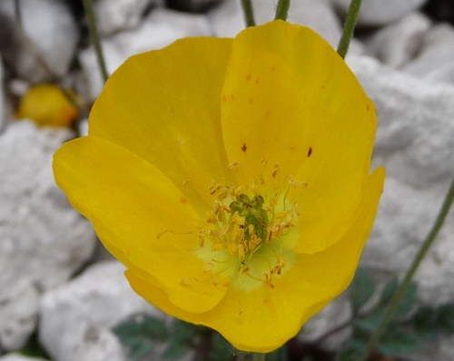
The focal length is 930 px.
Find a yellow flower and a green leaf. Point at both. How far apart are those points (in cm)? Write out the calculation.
Yellow flower: pixel (231, 179), depth ≈ 12.8 cm
Green leaf: pixel (141, 335), depth ≈ 16.7 cm
Gap across the image ≈ 3.2 cm
Depth gap = 16.7 − 12.8 = 3.9 cm
Straight-line distance = √(gap across the image² + depth gap²) = √(3.2² + 3.9²) = 5.0 cm
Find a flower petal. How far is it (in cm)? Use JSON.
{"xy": [288, 292], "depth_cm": 11.8}
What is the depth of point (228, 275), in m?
0.12
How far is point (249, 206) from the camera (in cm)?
12.5
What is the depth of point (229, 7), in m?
0.23
